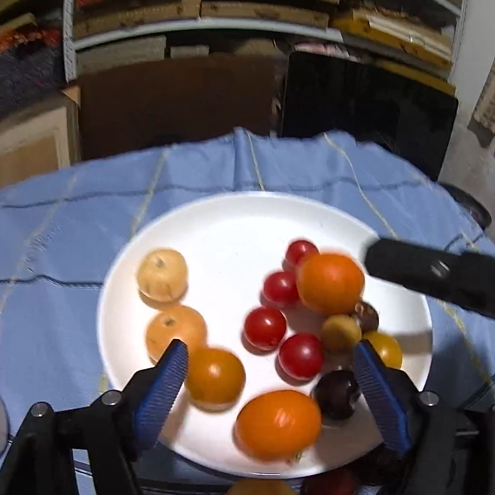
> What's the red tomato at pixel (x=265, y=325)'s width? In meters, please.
about 0.028 meters
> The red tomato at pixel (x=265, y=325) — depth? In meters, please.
about 0.178 meters
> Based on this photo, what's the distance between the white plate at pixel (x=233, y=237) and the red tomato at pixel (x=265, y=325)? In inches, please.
about 4.6 inches
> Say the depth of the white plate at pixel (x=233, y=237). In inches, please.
about 10.4 inches
